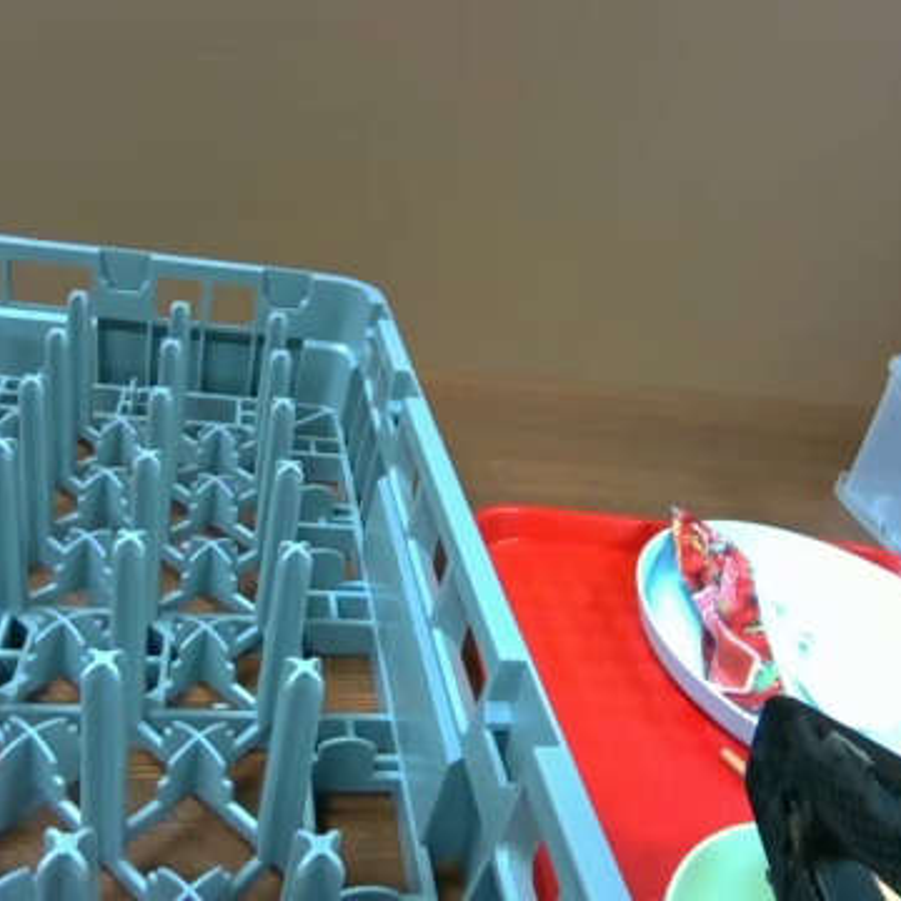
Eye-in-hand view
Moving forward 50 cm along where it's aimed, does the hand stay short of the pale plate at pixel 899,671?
No.
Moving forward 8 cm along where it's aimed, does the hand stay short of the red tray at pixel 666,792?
Yes.
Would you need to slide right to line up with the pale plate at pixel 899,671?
Yes.
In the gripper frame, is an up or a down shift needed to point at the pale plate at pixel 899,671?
It's down in the gripper's frame.
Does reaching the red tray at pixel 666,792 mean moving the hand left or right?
Pretty sure it's right.
